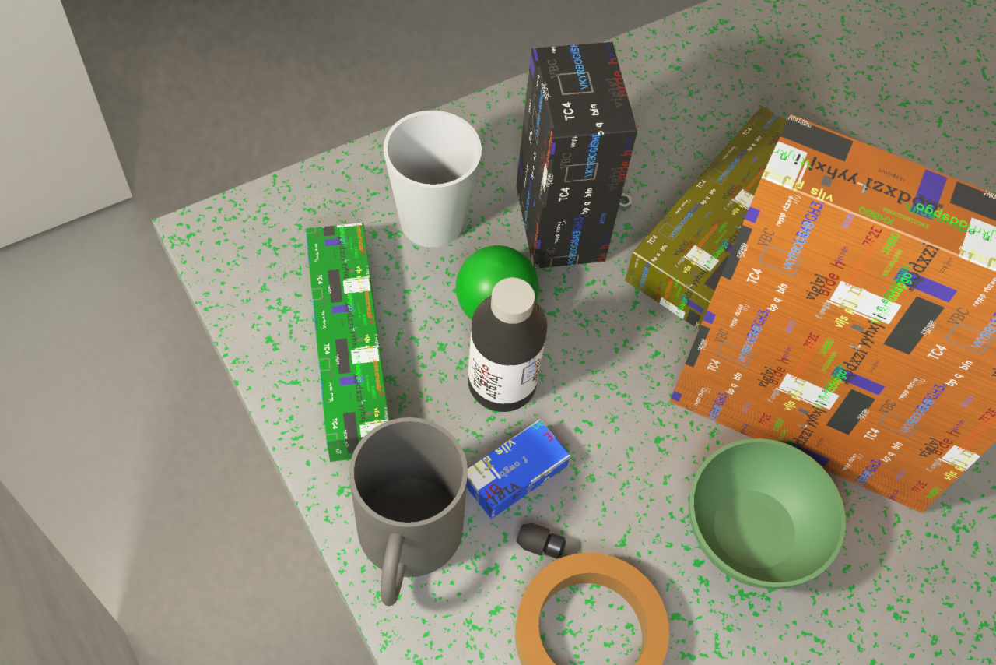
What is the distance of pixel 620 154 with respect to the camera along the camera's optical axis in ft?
2.795

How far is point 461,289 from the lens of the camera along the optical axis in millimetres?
903

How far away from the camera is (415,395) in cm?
90.6

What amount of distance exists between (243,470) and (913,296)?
1345 mm

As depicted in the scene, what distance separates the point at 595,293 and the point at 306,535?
97.4cm

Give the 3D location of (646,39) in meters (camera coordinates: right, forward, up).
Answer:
(0.143, 1.110, 0.282)

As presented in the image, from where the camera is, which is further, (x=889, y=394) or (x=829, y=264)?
(x=889, y=394)

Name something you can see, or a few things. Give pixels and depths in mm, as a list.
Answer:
- plug [541, 540]: 832 mm

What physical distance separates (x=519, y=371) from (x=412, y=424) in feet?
0.334

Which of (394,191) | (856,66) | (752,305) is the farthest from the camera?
(856,66)

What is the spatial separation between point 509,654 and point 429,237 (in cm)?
34.6

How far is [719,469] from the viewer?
0.864m

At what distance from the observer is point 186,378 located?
191.4 cm

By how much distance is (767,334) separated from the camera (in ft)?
2.573

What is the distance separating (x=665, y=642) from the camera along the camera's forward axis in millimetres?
796

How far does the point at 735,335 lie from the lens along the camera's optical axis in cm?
80.2

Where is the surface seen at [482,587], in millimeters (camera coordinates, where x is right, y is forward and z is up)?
(-11, 833, -184)
